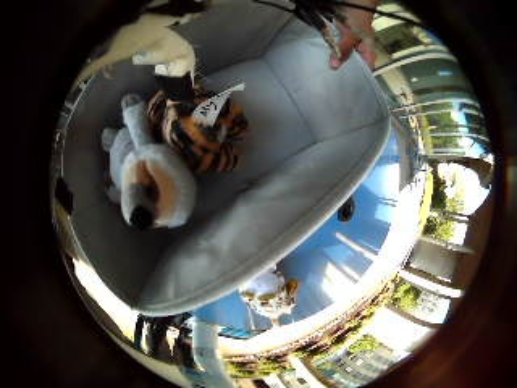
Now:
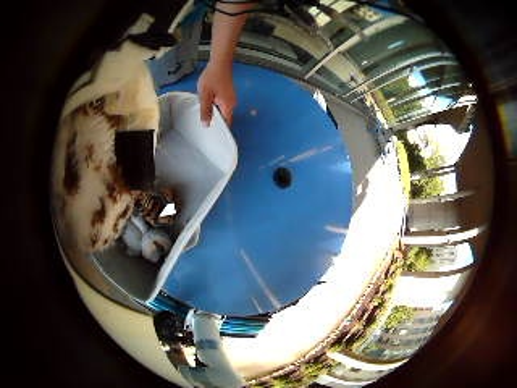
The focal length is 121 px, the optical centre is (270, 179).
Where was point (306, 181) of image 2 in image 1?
[361, 212]
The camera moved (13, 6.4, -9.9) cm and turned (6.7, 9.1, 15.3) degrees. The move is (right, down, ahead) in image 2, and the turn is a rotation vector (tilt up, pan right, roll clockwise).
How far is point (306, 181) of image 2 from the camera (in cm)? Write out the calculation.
Match in image 1: (361, 212)
Lens distortion: too large to triangulate
Depth by eye ≈ 46.7 cm
